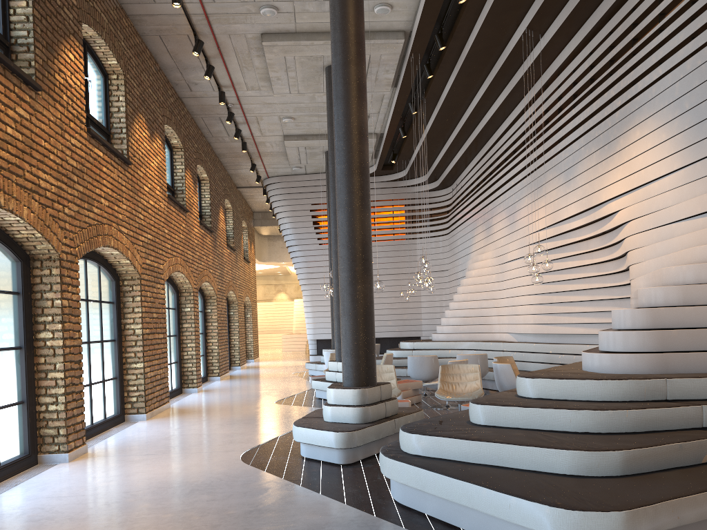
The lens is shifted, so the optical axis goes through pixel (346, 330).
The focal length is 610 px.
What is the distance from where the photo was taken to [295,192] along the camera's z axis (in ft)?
63.3

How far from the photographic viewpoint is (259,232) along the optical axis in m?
30.7

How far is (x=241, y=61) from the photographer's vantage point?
1090cm

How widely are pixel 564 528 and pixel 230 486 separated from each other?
304 cm

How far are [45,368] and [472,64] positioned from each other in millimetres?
8344

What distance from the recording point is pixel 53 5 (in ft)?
21.6

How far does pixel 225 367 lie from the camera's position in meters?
17.0

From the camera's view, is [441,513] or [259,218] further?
[259,218]

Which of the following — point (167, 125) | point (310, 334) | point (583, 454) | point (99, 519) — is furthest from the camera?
point (310, 334)

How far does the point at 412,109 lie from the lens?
12678 millimetres

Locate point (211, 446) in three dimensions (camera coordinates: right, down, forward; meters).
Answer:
(-1.59, 1.36, 7.17)

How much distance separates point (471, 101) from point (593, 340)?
18.1 ft

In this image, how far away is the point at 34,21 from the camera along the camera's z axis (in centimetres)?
613

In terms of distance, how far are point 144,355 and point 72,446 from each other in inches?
114

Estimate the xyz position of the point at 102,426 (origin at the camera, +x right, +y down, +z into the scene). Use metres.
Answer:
(-3.38, 1.32, 8.44)

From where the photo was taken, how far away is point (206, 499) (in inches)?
195

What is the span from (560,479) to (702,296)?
7.62 ft

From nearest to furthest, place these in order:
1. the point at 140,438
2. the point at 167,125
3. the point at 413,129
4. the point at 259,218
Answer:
1. the point at 140,438
2. the point at 167,125
3. the point at 413,129
4. the point at 259,218

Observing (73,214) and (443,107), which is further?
(443,107)

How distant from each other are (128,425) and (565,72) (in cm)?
851

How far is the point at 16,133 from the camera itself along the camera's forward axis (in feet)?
18.6

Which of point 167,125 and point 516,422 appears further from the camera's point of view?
point 167,125

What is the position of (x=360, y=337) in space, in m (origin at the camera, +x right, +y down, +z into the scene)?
(0.15, 0.07, 6.48)
